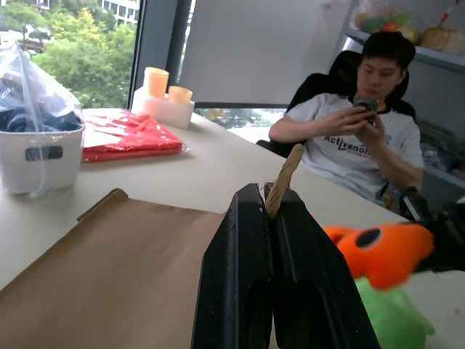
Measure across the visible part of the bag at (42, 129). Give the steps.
True size ≈ 16.7 cm
Opposite edges: (42, 70), (42, 194)
Size in the image = 194 - 70 = 124 px
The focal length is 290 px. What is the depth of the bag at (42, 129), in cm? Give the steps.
Distance = focal length · true size / size in the image = 290 · 16.7 / 124 = 39.1 cm
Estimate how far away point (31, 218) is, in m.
0.333
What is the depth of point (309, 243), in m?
0.065
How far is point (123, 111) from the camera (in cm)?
65.1
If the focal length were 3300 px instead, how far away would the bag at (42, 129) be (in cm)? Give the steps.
Distance = focal length · true size / size in the image = 3300 · 16.7 / 124 = 444.4 cm
